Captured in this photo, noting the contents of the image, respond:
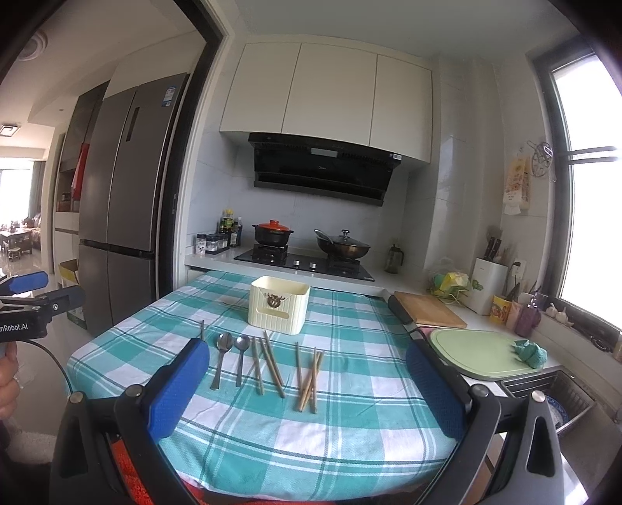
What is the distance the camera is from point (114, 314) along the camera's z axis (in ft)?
3.924

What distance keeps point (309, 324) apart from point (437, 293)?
2.328 ft

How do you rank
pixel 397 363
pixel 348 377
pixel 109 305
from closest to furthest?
pixel 348 377 < pixel 397 363 < pixel 109 305

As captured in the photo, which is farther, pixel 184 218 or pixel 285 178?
pixel 285 178

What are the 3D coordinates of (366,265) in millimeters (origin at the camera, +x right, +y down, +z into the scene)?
(428, -19, 1684)

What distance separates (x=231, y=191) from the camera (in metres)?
1.643

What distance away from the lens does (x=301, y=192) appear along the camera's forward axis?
1632 millimetres

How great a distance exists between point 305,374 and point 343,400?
11.0 cm

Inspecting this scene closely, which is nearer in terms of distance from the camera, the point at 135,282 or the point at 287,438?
the point at 287,438

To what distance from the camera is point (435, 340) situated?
22.55 inches

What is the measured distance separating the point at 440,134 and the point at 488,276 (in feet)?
2.668

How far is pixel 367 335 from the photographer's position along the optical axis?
734 millimetres

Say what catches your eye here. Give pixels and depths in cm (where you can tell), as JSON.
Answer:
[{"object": "teal checked tablecloth", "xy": [349, 389], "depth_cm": 46.7}, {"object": "cream utensil holder", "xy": [278, 304], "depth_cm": 66.2}, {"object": "green board", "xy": [486, 353], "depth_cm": 50.1}, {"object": "sink", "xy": [559, 392]}, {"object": "wooden board", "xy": [430, 308], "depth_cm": 83.5}]

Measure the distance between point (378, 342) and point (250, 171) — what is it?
1457 millimetres

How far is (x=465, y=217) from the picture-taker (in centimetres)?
106.3

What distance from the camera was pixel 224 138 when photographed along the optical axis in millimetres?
1298

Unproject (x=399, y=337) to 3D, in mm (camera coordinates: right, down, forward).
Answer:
(310, 232, 736)

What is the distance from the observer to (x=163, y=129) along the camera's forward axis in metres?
0.956
